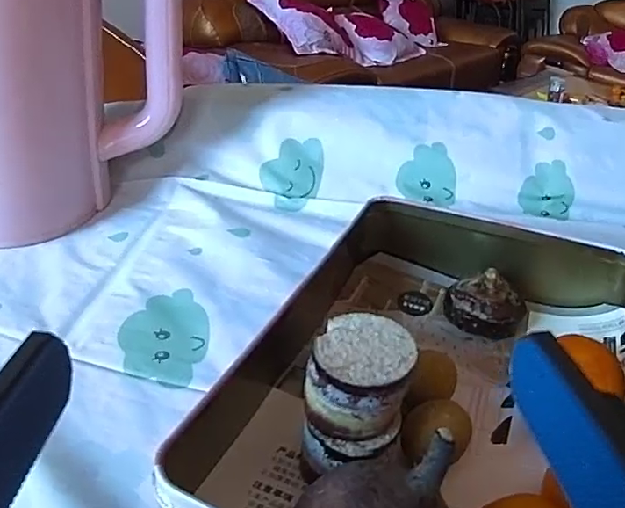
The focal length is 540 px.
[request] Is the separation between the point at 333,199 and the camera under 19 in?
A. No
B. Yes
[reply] B.
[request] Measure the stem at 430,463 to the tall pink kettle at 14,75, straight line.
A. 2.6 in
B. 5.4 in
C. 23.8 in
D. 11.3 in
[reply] D.
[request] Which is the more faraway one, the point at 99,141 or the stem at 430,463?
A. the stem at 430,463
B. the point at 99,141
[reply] B.
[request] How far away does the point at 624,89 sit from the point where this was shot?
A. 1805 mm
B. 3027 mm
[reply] A.
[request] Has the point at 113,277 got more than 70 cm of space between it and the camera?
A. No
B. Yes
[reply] A.
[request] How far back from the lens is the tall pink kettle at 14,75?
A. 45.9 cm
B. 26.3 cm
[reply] B.
